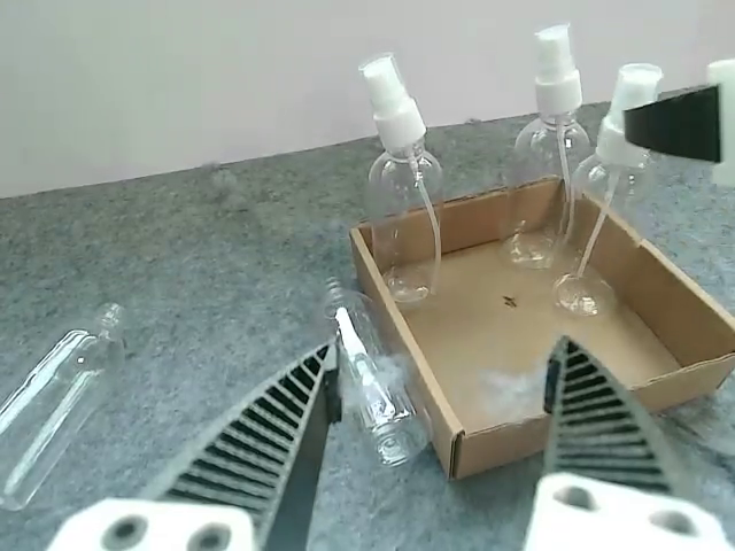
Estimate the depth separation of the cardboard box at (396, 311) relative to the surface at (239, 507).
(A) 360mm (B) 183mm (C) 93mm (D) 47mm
B
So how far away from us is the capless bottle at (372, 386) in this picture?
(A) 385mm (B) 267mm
B
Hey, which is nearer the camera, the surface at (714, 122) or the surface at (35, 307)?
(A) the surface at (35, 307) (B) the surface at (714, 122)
B
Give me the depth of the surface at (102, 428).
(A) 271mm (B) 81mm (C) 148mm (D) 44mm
A
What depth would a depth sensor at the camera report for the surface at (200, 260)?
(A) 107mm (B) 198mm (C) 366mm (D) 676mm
C
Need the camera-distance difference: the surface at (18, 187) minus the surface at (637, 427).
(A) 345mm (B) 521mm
A
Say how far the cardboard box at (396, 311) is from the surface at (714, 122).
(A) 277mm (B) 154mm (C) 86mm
B
